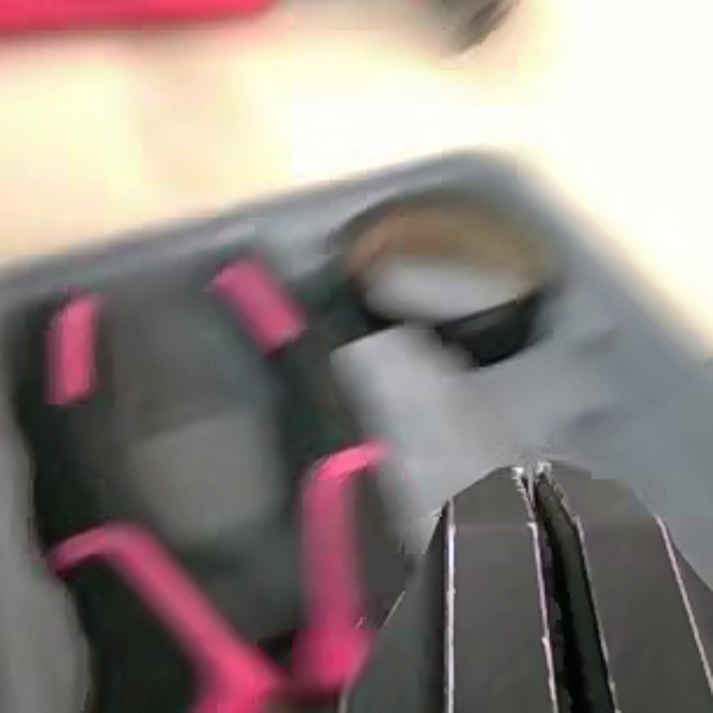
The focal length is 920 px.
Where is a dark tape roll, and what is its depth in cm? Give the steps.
Pixel: (445, 230)
Edge pixels: (337, 237), (544, 303)
Size in pixels = sqrt((544 - 337)^2 + (303 - 237)^2) = 217 px
Actual size ≈ 4.3 cm
Distance = focal length * actual size / size in pixels = 920 * 4.3 / 217 = 18.2 cm
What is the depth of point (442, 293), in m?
0.17
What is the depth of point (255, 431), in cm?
15.1
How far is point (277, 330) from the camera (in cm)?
16.2
